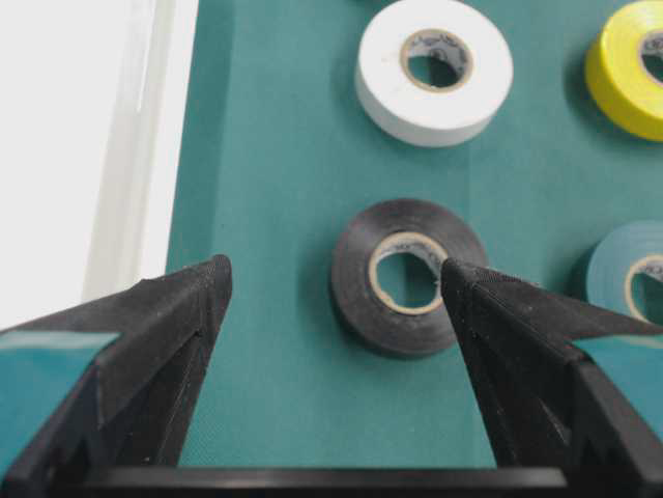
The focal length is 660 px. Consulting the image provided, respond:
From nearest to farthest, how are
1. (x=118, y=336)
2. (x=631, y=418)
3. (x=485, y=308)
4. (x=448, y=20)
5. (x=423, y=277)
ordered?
(x=631, y=418), (x=118, y=336), (x=485, y=308), (x=423, y=277), (x=448, y=20)

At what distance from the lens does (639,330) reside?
0.103m

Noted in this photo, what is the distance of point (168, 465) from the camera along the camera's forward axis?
0.129 metres

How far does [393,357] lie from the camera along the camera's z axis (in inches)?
11.17

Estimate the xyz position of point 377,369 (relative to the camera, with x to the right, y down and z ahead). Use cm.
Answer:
(2.5, 5.4, 28.5)

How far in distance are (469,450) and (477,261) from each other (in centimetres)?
8.0

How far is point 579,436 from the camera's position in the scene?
0.299ft

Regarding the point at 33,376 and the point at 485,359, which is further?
the point at 485,359

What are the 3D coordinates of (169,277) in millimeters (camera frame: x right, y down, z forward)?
(-33, 7, 142)

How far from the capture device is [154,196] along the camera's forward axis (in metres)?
0.260

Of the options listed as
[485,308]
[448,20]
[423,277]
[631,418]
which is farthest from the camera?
[448,20]

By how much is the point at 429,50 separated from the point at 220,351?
184 mm

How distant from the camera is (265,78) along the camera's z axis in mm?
328

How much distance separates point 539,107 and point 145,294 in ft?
0.876

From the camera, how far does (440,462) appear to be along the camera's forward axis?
10.81 inches

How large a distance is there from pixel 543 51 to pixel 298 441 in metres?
0.237

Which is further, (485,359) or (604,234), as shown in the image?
(604,234)

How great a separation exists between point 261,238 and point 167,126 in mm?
66

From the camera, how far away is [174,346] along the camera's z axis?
12.7 cm

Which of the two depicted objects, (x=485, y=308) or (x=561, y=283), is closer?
(x=485, y=308)

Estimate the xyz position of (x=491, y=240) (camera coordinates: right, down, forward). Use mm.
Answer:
(81, -2, 311)

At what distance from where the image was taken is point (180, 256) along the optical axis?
29.3 cm

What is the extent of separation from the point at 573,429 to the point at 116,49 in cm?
29.4
